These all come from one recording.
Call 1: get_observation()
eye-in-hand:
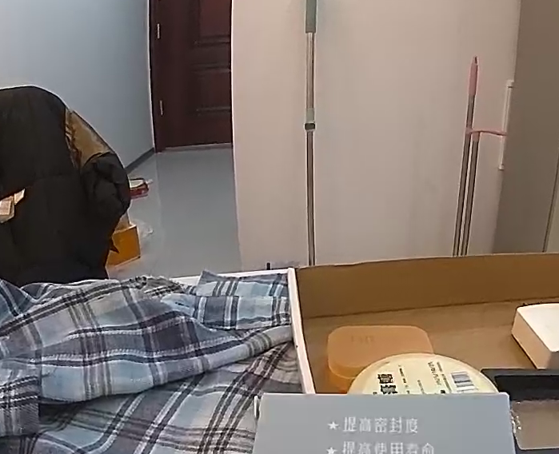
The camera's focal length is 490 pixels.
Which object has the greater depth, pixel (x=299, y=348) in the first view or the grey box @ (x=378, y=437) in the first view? Pixel (x=299, y=348) in the first view.
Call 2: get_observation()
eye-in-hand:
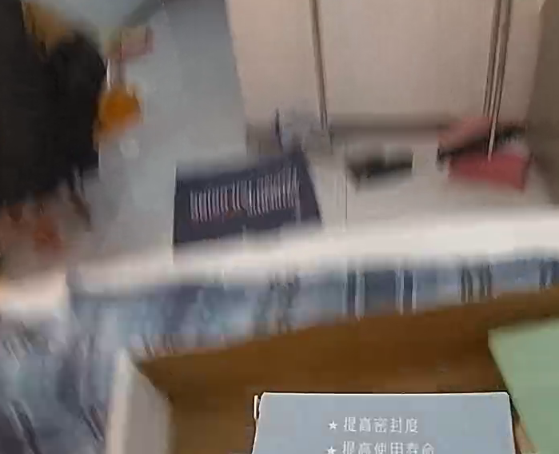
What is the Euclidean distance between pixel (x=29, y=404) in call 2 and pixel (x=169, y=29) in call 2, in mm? 3304 mm.
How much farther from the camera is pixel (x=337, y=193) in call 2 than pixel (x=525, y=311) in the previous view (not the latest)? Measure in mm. 1186 mm.
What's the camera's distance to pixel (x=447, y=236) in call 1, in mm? 1728 mm.
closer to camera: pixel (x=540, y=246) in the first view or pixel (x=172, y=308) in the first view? Pixel (x=172, y=308) in the first view.
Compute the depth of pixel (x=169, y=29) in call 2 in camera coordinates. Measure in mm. 3111 mm.
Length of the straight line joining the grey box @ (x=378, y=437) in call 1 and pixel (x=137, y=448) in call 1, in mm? 180 mm.
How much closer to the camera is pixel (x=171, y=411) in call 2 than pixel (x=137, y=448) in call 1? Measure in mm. 40 mm.
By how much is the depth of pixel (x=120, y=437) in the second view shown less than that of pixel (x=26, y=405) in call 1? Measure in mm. 66 mm.
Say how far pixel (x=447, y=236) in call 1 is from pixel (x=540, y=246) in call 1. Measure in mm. 469 mm.
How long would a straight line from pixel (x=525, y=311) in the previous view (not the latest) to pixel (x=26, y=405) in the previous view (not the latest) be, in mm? 305 mm.
